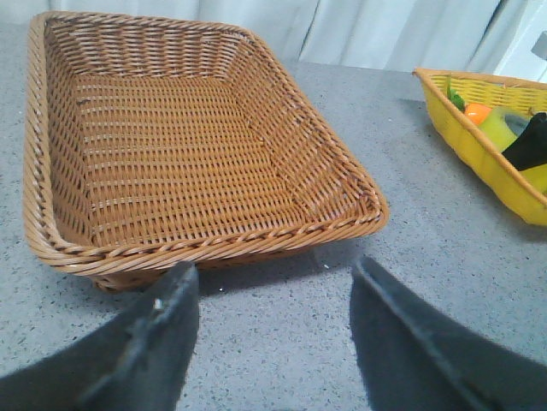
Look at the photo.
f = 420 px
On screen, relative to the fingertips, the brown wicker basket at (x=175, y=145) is higher.
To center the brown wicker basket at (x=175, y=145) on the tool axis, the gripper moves 89 mm to the left and 31 mm down.
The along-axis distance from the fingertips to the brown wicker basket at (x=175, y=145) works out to 295 mm.
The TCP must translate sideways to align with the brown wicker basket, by 89 mm to the left.
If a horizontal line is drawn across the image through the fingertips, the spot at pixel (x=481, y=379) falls below it.
